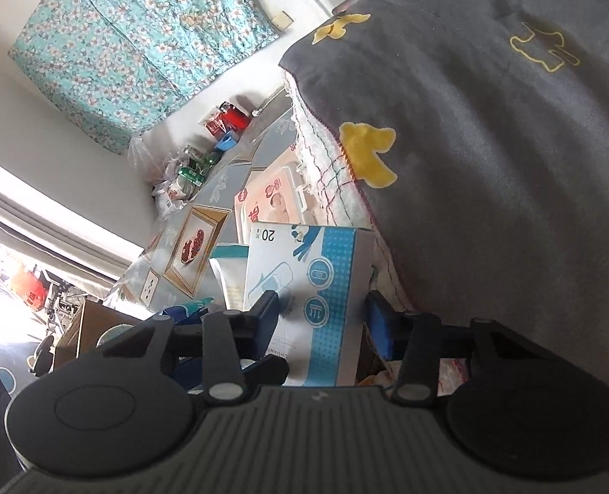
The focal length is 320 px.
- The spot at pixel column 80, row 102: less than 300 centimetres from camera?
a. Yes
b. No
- a. Yes
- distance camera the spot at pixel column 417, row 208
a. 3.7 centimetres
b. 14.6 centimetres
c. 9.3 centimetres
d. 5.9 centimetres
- b. 14.6 centimetres
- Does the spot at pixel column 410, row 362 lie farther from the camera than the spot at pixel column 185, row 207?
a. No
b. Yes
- a. No
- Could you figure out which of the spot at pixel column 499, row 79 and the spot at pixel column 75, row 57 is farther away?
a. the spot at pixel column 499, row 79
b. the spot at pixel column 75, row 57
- b. the spot at pixel column 75, row 57
